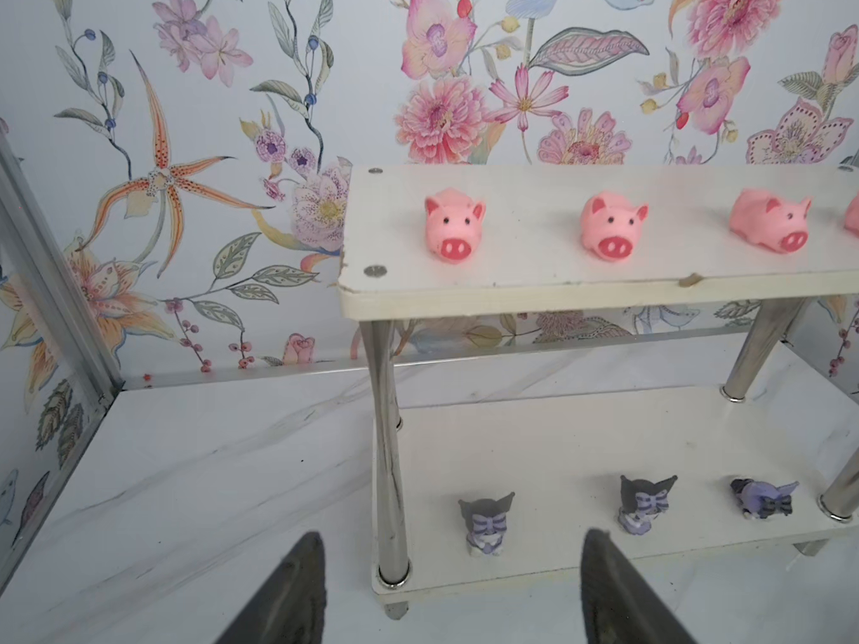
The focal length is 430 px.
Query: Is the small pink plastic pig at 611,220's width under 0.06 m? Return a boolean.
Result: true
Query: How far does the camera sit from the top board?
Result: approximately 0.231 m
